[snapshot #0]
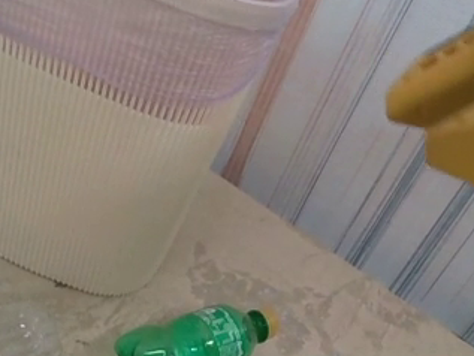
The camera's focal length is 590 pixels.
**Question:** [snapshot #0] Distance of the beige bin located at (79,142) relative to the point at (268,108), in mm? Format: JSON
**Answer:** {"value_mm": 417}

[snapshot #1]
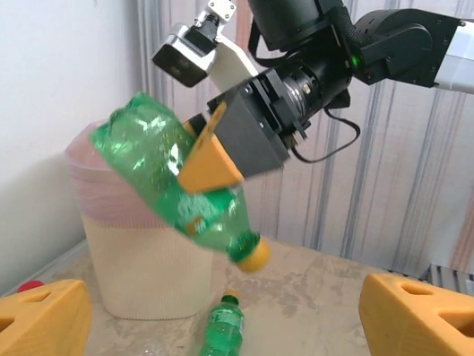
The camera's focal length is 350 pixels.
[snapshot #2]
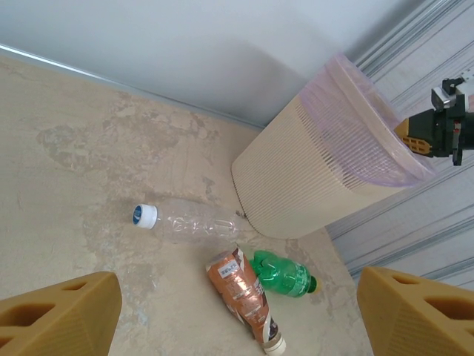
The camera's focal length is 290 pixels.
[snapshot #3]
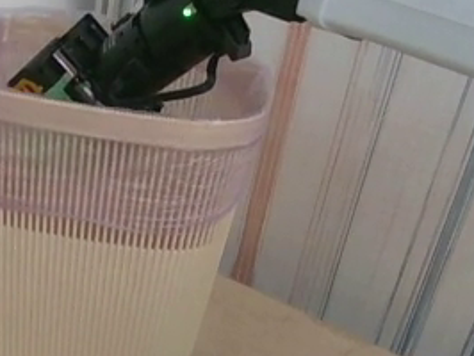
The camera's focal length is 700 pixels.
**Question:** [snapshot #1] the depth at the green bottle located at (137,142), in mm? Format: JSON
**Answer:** {"value_mm": 232}

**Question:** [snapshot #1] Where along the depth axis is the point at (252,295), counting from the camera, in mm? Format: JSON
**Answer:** {"value_mm": 689}

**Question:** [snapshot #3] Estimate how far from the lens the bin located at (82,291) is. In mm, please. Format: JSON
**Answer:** {"value_mm": 515}

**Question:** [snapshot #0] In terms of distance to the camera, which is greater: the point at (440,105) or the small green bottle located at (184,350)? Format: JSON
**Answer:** {"value": "small green bottle located at (184,350)"}

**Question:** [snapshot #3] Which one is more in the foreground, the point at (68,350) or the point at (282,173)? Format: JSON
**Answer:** {"value": "point at (68,350)"}

